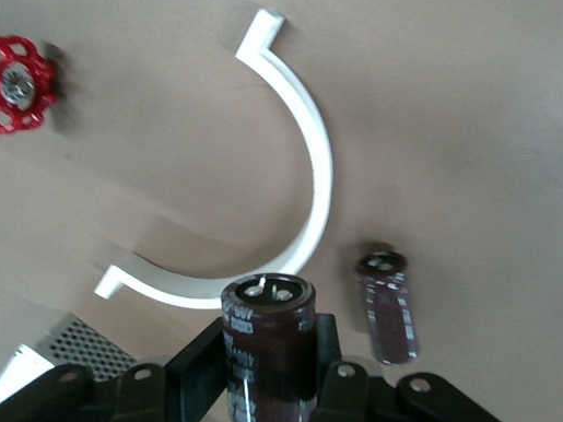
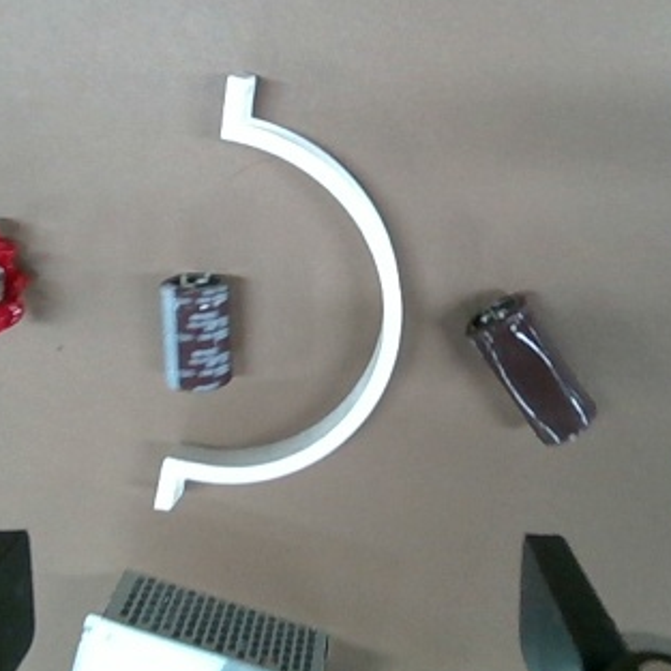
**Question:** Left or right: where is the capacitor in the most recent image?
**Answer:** Left.

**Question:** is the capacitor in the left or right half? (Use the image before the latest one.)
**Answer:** Right.

